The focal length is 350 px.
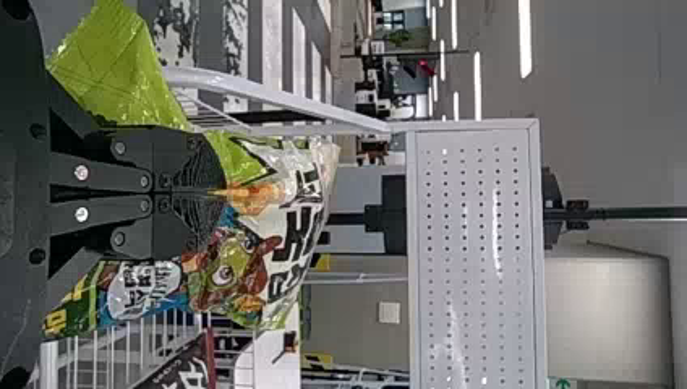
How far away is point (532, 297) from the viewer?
50.9 centimetres

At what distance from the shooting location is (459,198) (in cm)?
51.3

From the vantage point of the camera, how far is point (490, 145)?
50.3cm

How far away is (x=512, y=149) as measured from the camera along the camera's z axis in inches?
19.73

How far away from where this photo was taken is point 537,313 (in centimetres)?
50.7

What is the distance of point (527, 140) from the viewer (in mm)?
499

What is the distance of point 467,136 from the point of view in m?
0.505
